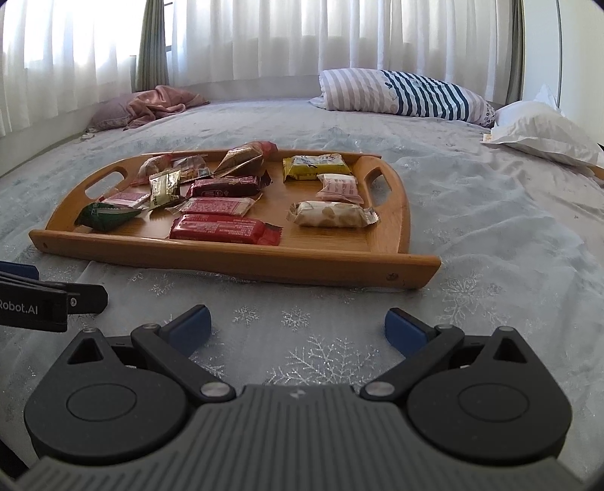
the green packet at (106, 216) range from camera: 21.9 centimetres
distance camera to the tray at (242, 261): 17.4 centimetres
est. distance the green packet at (106, 216) to the white nut bar at (332, 214): 20.8 centimetres
the red bar at (223, 229) depth from viewpoint: 20.0 centimetres
